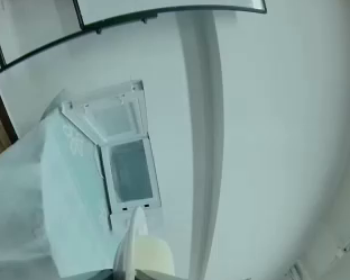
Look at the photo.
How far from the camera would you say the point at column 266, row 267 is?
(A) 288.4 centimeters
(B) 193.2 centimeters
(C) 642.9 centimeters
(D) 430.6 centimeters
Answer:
(B)
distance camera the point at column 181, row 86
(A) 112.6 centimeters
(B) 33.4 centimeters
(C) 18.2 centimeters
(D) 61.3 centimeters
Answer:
(A)
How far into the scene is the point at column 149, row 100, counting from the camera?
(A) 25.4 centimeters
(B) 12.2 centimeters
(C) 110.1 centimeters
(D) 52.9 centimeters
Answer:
(C)
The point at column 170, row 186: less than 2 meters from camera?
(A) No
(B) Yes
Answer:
(B)
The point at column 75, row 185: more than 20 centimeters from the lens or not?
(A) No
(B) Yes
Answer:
(B)
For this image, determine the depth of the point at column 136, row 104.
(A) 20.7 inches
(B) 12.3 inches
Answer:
(A)
